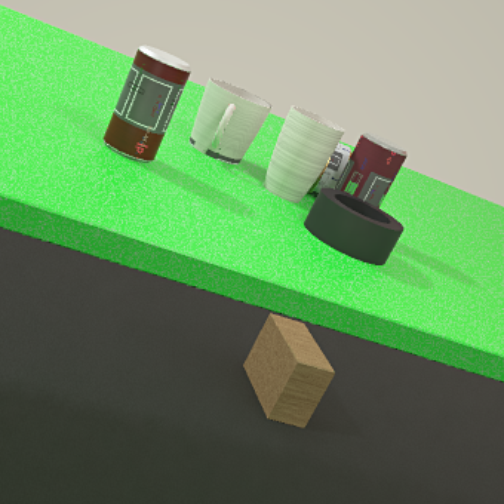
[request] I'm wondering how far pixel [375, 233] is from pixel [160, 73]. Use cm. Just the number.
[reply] 30.9
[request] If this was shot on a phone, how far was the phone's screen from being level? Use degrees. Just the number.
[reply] 73
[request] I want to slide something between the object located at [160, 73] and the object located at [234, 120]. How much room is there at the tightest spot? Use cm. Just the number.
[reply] 12.4
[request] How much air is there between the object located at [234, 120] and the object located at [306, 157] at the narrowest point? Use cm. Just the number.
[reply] 4.0
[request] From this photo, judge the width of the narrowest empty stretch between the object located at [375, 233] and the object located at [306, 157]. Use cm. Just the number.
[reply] 4.9
